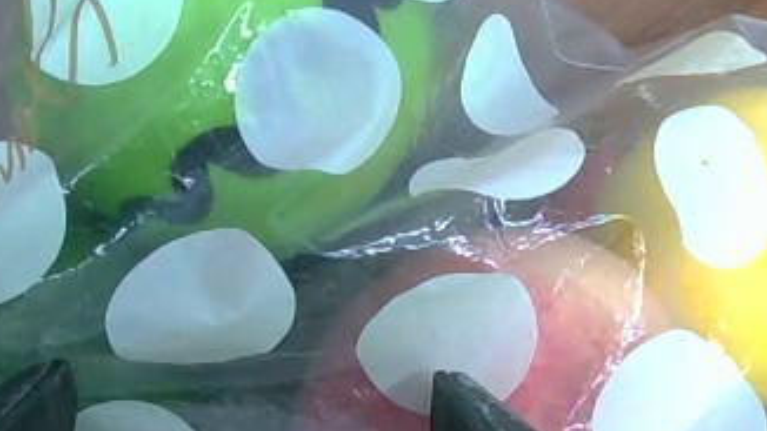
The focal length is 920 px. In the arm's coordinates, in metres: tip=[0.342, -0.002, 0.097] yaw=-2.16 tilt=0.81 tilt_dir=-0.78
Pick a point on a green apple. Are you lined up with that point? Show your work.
Green apple: at (215, 43)
Spot straight below the gripper: (248, 389)
Offset right in the picture ≈ -0.005 m
Offset up in the picture ≈ 0.056 m
Picture right, in the arm's axes = (cos(yaw), sin(yaw)) = (cos(-2.16), sin(-2.16)) = (-0.556, -0.831)
Picture up, in the arm's axes = (-sin(yaw), cos(yaw)) = (0.831, -0.556)
Move = offset right × picture right + offset up × picture up = -0.005 × (-0.556, -0.831) + 0.056 × (0.831, -0.556) = (0.049, -0.027) m
New position = tip + move = (0.342, -0.002) + (0.049, -0.027) = (0.391, -0.029) m
Distance to move = √(0.049² + (-0.027)²) = 0.056 m
Lined up (within 0.02 m)? 0.056 ≥ 0.02, so no
